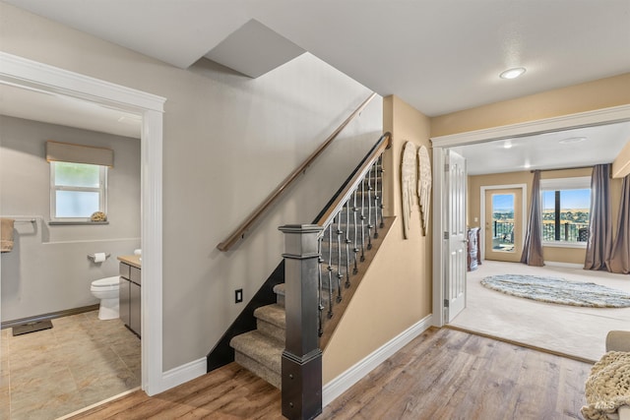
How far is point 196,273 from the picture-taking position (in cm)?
226

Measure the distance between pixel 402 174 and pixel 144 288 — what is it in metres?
2.27

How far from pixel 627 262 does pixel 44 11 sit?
9358 millimetres

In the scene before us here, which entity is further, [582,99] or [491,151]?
[491,151]

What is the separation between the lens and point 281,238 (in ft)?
9.74

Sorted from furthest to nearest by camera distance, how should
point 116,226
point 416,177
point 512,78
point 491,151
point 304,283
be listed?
point 491,151 → point 116,226 → point 416,177 → point 512,78 → point 304,283

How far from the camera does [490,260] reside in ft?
27.0

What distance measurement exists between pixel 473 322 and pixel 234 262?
279 cm

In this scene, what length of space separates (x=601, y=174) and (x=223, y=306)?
8212 millimetres

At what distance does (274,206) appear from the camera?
2.87 meters

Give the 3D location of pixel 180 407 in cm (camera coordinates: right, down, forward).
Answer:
(-85, 125, 188)

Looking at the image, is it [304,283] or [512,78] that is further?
[512,78]

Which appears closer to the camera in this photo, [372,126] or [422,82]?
[422,82]

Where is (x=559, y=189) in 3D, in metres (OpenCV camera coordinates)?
(5.95, -0.50, 7.24)

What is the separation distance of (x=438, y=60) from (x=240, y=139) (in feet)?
5.41

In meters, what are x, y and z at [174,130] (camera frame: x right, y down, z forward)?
(-1.01, -0.57, 2.14)

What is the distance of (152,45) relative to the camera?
6.19 ft

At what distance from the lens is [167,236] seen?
2107 mm

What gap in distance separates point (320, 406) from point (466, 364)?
4.47ft

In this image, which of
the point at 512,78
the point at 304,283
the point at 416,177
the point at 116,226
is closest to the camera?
the point at 304,283

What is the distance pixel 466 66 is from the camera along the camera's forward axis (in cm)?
220

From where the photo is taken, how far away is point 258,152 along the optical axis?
271cm

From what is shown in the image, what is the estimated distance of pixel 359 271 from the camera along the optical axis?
7.55 feet
